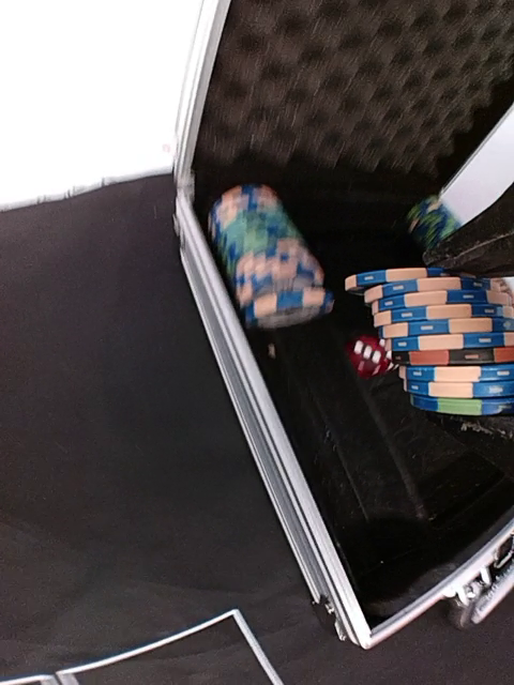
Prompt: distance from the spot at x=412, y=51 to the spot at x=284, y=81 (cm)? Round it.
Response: 7

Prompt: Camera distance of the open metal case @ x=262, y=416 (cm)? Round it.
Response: 13

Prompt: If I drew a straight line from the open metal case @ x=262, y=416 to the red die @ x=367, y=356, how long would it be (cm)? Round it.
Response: 6

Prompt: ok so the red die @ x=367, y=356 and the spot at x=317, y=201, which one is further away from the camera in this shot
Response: spot at x=317, y=201

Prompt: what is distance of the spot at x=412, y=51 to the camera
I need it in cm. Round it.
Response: 13

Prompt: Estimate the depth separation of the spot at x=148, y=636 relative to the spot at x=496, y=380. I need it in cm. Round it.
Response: 4

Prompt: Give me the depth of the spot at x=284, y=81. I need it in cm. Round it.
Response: 13

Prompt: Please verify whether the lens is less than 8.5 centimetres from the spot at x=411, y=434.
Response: no

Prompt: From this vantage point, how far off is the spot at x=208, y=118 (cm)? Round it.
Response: 14

